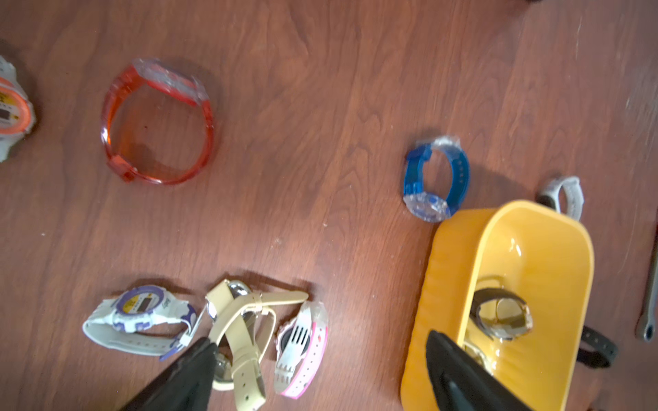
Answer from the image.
Q: Suppose a bug flipped the camera feed horizontally. Would the blue watch near (x=433, y=209) then show up to the right or left of the white-purple watch near (x=147, y=306)?
A: left
Q: With a horizontal ruler's zero at the left edge of the photo, which has the smaller reading, the blue watch near (x=433, y=209) or the white-purple watch near (x=147, y=306)?
A: the white-purple watch
Q: If the gripper ignored the item closer to the image's bottom edge, which of the white-purple watch near (x=147, y=306) or the blue watch near (x=433, y=209) would it pick?
A: the blue watch
